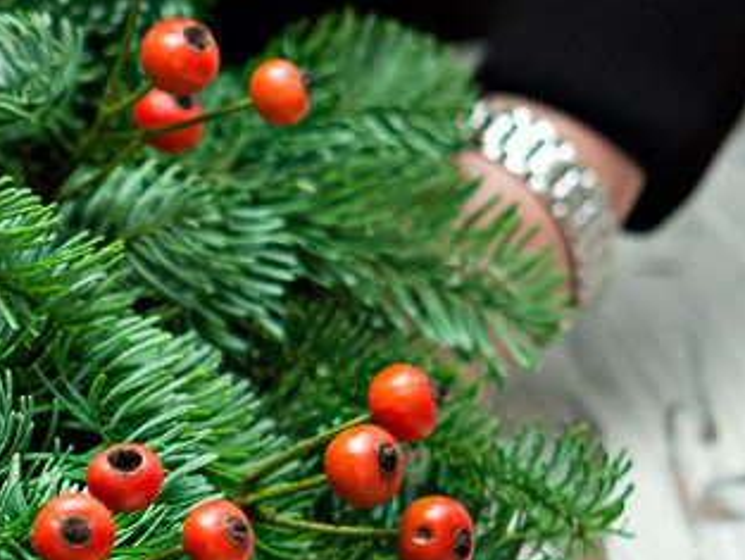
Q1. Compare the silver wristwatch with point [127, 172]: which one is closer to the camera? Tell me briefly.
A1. It looks like point [127, 172] is nearer.

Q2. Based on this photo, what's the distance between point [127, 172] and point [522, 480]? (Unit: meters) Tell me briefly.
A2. 0.106 m or so.

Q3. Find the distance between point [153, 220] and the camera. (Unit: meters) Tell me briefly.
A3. 0.700 m.

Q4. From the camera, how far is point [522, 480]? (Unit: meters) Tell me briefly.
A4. 0.708 m from the camera.

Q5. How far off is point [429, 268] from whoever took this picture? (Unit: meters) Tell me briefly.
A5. 0.742 m.

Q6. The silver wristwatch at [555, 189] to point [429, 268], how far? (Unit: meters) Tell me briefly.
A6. That's roughly 0.117 m.

